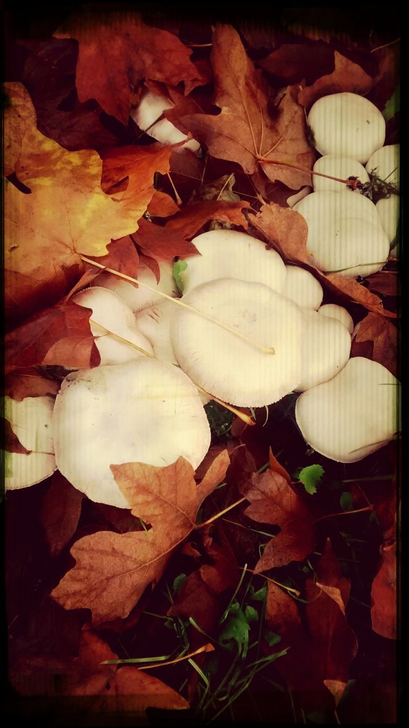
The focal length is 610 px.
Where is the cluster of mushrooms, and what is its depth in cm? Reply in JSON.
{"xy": [230, 335], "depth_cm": 33.3}
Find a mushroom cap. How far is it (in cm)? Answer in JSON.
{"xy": [125, 424], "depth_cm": 32.2}
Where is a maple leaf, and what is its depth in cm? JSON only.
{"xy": [136, 551], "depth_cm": 31.7}
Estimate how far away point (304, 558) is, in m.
0.341
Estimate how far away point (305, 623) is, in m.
0.335
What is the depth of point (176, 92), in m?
0.346
